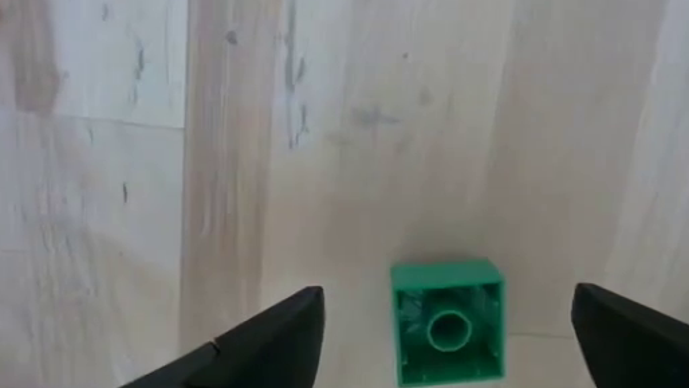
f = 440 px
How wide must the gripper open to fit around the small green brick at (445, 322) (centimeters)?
3.1 centimeters

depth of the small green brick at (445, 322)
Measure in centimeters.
12.6 centimeters

